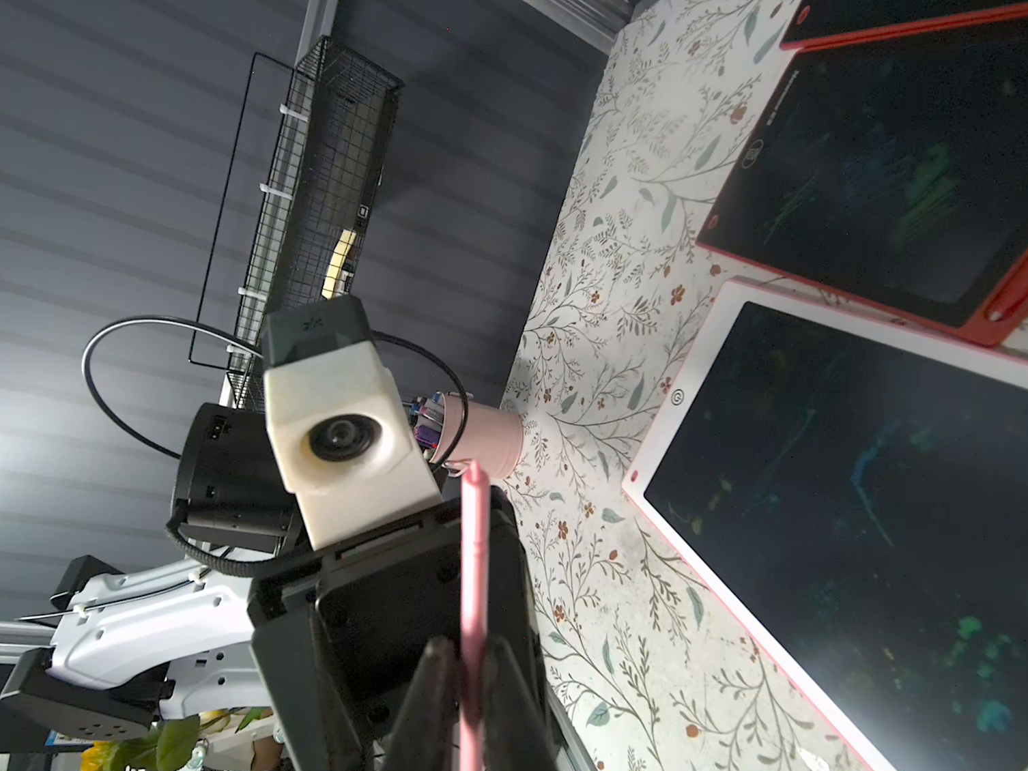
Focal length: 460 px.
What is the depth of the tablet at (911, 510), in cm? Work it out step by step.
True span ≈ 19.5 cm
Edges: (846, 740), (959, 342)
Span in pixels = √((959 - 846)² + (740 - 342)²) = 414 px
Depth = focal length · true span / span in pixels = 460 · 19.5 / 414 = 21.7 cm
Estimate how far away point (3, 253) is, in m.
0.524
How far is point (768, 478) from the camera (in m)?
0.295
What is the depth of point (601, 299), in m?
0.518
